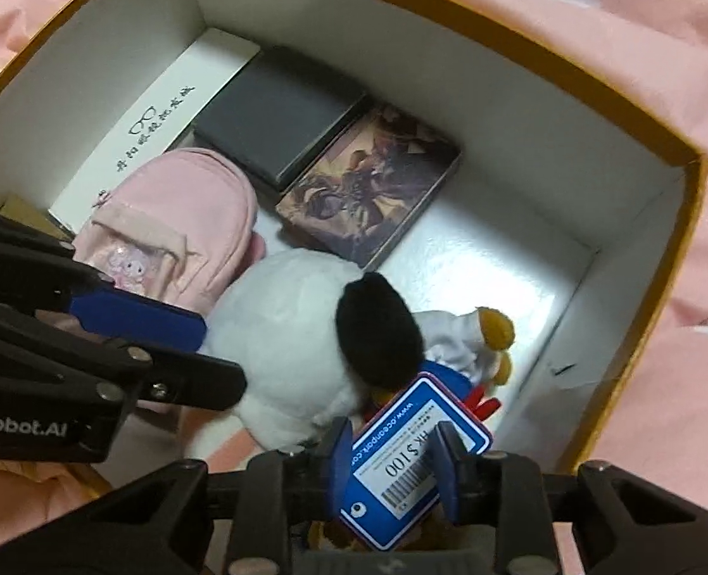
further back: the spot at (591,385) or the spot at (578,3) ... the spot at (578,3)
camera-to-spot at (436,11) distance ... 6.8 inches
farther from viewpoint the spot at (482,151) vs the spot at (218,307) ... the spot at (482,151)
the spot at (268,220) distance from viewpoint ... 10.0 inches
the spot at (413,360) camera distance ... 6.3 inches
